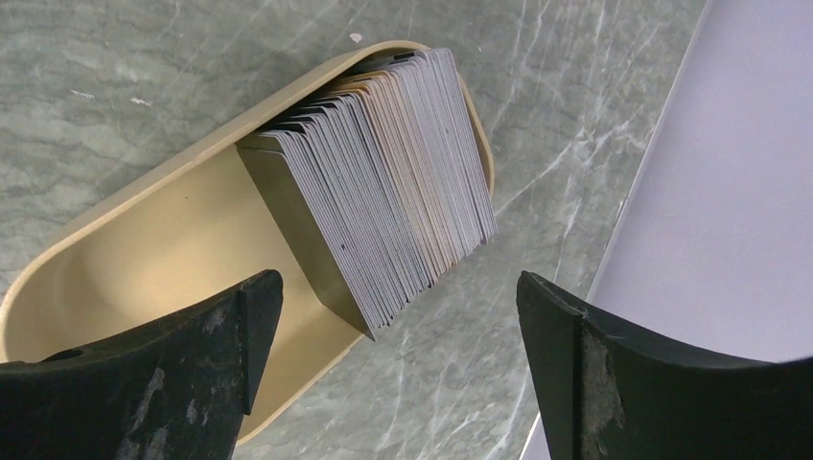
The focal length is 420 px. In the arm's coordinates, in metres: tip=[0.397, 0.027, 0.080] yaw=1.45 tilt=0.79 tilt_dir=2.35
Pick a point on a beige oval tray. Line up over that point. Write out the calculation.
Beige oval tray: at (184, 234)
Going straight down, the gripper lands at: (380, 268)
Error right in the picture ≈ -0.061 m
Error up in the picture ≈ 0.008 m
Picture right, in the arm's axes = (cos(yaw), sin(yaw)) = (cos(1.45), sin(1.45)) = (0.121, 0.993)
Picture up, in the arm's axes = (-sin(yaw), cos(yaw)) = (-0.993, 0.121)
Move = error right * picture right + error up * picture up = -0.061 * (0.121, 0.993) + 0.008 * (-0.993, 0.121) = (-0.015, -0.060) m
Goal = tip + move = (0.397, 0.027) + (-0.015, -0.060) = (0.382, -0.033) m
Length of the move = sqrt((-0.015)^2 + (-0.060)^2) = 0.062 m
Lined up before the move (within 0.02 m)? 0.062 >= 0.02, so no
